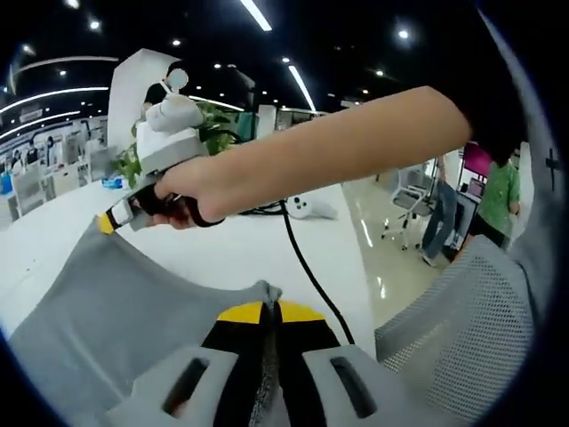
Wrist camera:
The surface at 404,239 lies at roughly 2.075 metres from the camera.
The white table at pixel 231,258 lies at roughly 0.301 metres from the camera.
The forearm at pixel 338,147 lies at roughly 0.121 metres from the camera.
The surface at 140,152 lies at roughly 0.141 metres from the camera.
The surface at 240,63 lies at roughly 3.075 metres from the camera.
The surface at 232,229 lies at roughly 0.388 metres from the camera.
